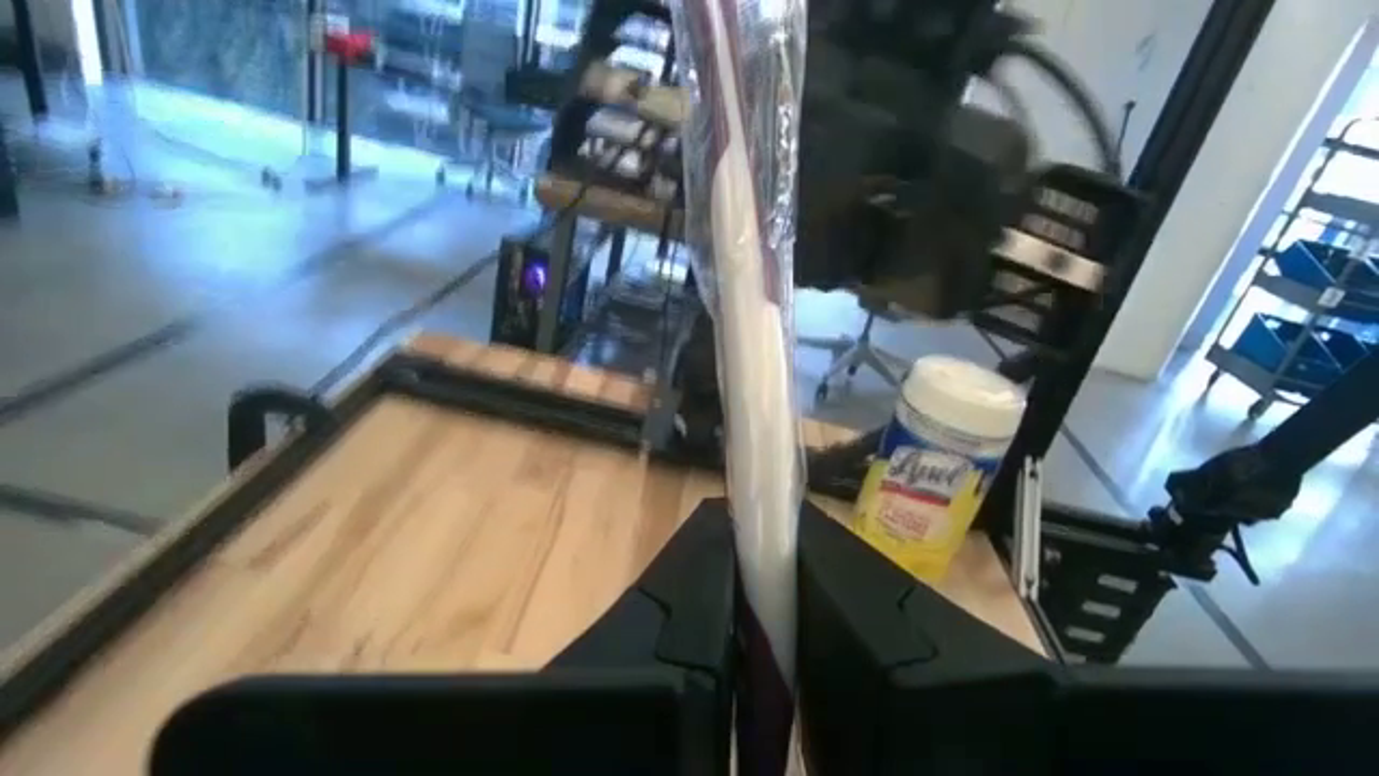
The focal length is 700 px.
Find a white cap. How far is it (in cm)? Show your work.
Location: (955, 389)
Endpoints: (909, 371), (1019, 420)
Size in pixels = sqrt((1019 - 909)^2 + (420 - 371)^2) = 120 px
Physical size ≈ 10.4 cm
Distance from the camera = focal length * physical size / size in pixels = 700 * 10.4 / 120 = 60.7 cm
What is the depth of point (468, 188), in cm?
508.3
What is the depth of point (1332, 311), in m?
3.990
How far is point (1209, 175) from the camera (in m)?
3.981
